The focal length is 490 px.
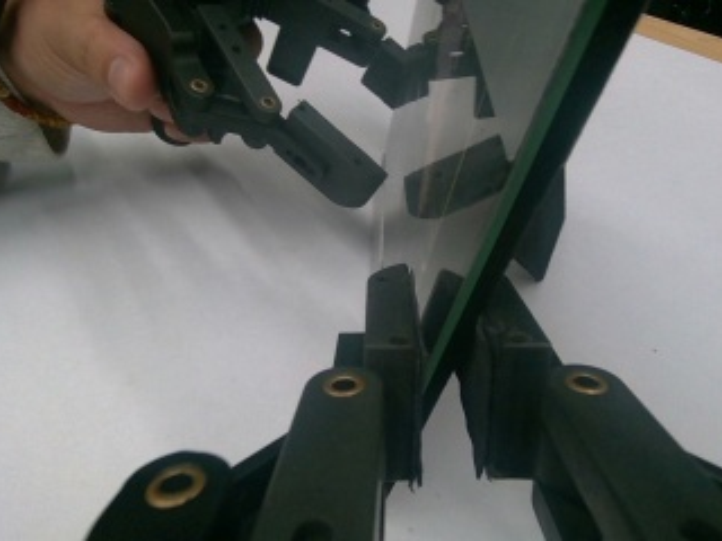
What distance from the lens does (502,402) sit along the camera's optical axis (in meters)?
0.07

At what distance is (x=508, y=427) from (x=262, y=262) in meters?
0.18

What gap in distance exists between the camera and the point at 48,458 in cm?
17.5

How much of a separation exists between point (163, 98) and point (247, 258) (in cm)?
7.9

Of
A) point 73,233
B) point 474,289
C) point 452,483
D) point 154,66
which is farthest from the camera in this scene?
point 73,233

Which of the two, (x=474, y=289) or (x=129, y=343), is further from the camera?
(x=129, y=343)

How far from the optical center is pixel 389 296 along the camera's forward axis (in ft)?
0.29

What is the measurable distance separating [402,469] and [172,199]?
236 millimetres

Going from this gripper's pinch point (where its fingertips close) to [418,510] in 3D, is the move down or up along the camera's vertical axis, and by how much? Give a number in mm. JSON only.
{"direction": "down", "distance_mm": 68}

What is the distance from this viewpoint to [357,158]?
17.8cm

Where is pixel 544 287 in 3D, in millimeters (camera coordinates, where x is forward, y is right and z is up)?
(207, 79, -7)

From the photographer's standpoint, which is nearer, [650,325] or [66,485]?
[66,485]

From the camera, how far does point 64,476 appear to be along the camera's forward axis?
0.17 meters

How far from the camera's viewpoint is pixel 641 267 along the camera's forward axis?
0.689ft

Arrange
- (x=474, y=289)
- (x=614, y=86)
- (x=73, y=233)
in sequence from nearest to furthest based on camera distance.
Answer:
(x=474, y=289)
(x=73, y=233)
(x=614, y=86)

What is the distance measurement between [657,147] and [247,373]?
0.25 m

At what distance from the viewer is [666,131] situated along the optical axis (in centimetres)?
28.1

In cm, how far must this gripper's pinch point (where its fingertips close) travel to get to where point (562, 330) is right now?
10.4

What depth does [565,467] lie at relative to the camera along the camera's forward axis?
0.07 metres

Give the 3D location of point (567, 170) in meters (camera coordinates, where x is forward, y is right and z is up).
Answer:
(0.263, 0.114, 0.055)

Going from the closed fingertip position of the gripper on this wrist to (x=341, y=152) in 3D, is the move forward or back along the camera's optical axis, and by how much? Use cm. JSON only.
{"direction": "forward", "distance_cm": 6.4}

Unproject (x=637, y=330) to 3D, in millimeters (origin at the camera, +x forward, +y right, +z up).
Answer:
(188, 110, -24)

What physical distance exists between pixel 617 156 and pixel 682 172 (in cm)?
3.4

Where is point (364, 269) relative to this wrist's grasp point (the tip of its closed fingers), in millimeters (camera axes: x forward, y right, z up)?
(114, -14, 7)

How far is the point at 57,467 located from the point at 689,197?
0.30m

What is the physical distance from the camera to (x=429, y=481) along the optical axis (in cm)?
15.7
